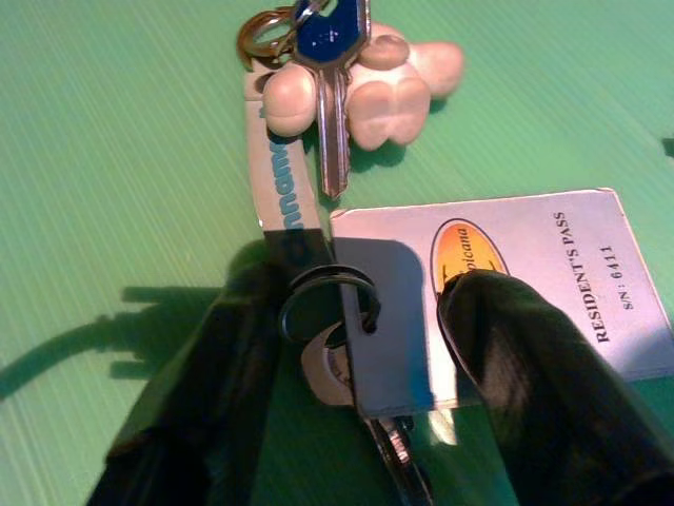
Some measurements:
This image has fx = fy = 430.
Q: Would you say the pale tooth-shaped charm located at column 390, row 89 sits under 16 cm away from the camera? Write 1 for yes and 0 for no.
A: 1
Q: Would you say the blue-headed key located at column 332, row 62 sits under 7 cm away from the camera? Write 1 for yes and 0 for no.
A: 0
Q: Would you say the white pass card located at column 537, row 248 sits under 20 cm away from the camera? Write 1 for yes and 0 for no.
A: 1
Q: Would you say the grey lanyard strip located at column 279, row 168 sits under 9.3 cm away from the camera? Write 1 for yes and 0 for no.
A: 0
Q: Would you say the point at column 162, row 224 sits under 29 cm away from the camera? Write 1 for yes and 0 for no.
A: 1
